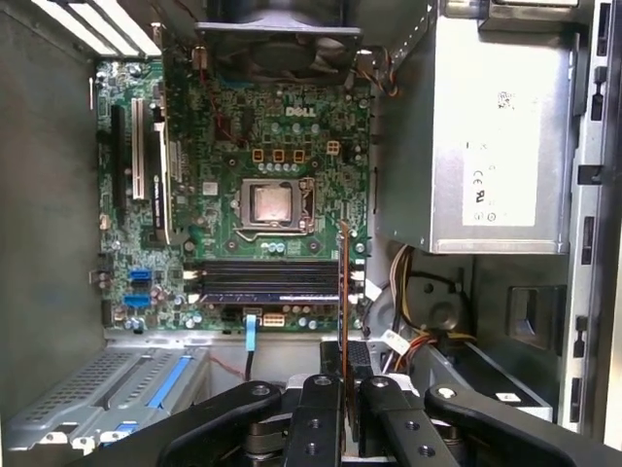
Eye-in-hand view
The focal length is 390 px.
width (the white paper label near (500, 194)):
4 cm
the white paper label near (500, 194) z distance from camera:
22 cm
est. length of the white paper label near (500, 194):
7 cm
